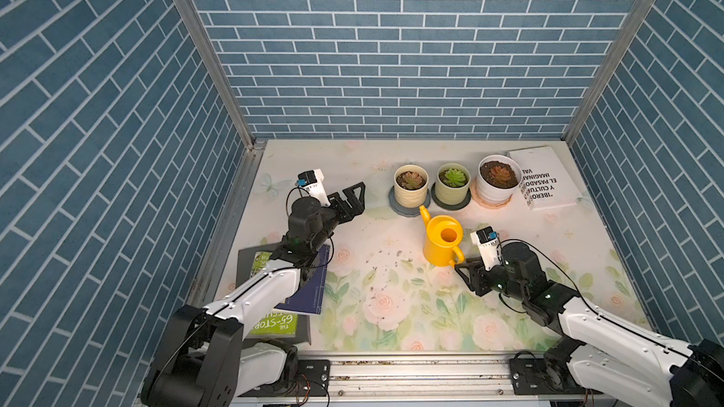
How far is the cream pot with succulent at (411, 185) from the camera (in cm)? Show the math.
True size ~ 13.9 cm
Opposite edges: (411, 162), (411, 208)
Size in the image = 208 - 162 = 46 px
Focal length ~ 330 px
Depth = focal length * true size / size in the image = 330 * 13.9 / 46 = 99.7 cm
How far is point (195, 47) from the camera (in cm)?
94.8
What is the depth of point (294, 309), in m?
0.778
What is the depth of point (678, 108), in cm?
79.1
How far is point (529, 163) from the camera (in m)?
1.121
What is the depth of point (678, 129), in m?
0.790
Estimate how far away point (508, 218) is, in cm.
104.9
